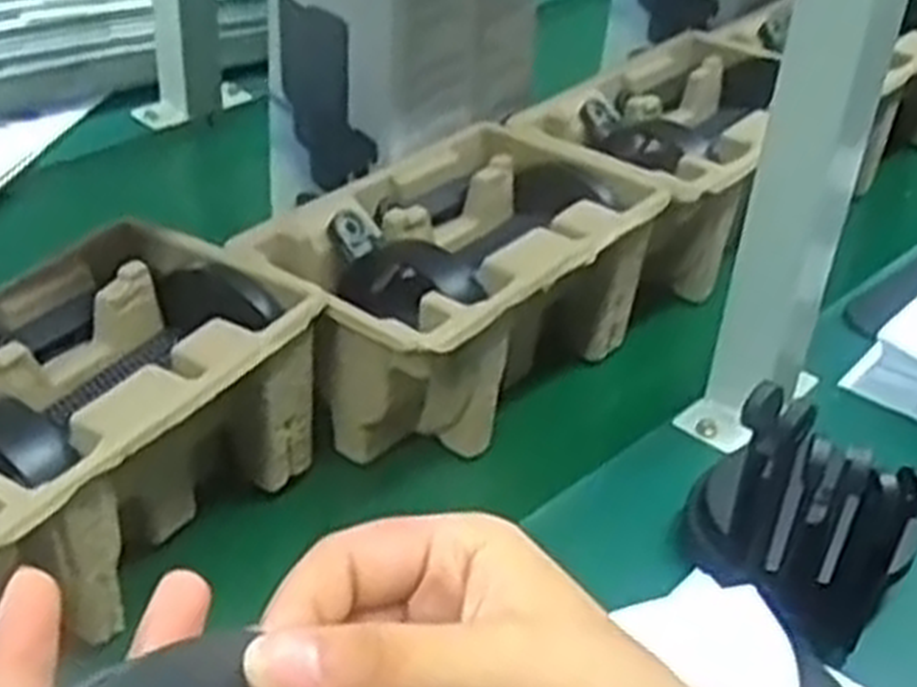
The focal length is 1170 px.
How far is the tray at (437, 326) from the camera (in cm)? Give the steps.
Opposite edges: (315, 375), (665, 192)
Actual size ~ 23.0 cm
Size in the image = sqrt((665 - 315)**2 + (375 - 192)**2) = 395 px
Depth = focal length * actual size / size in the image = 1170 * 23.0 / 395 = 68.1 cm
